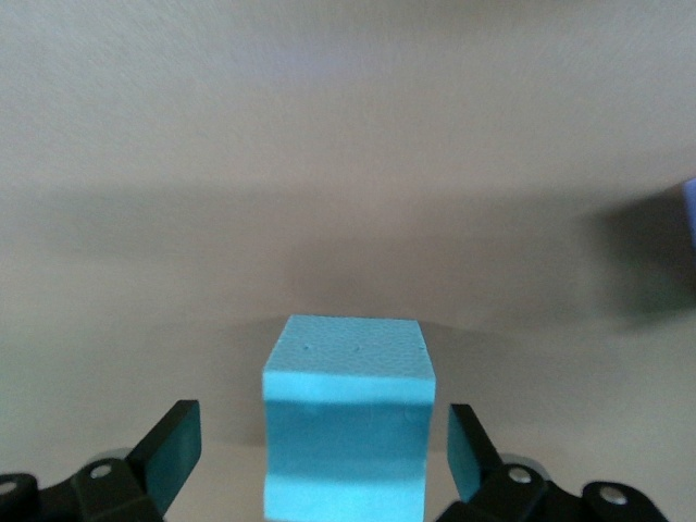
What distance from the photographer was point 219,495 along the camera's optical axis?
24.5cm

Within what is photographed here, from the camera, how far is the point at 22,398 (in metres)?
0.226

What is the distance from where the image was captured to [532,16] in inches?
5.98

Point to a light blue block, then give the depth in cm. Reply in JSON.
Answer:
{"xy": [348, 413], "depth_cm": 14.2}

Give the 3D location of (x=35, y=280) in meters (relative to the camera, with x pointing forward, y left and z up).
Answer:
(0.200, 0.151, -0.007)

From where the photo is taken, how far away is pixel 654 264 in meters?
0.184

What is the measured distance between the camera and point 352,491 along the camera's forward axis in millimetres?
153

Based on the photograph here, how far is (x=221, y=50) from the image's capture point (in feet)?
0.526

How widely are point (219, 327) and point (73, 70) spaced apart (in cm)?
12.3

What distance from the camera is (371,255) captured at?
0.615 ft

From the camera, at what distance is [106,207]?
185 mm

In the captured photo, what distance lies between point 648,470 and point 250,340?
0.222 m

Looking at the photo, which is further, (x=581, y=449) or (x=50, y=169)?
(x=581, y=449)

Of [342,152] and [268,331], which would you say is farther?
[268,331]

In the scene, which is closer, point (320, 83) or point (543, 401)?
point (320, 83)

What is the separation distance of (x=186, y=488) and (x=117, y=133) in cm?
19.9

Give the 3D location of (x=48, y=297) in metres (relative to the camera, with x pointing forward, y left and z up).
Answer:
(0.203, 0.147, -0.015)

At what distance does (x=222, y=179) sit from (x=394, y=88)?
0.080 m
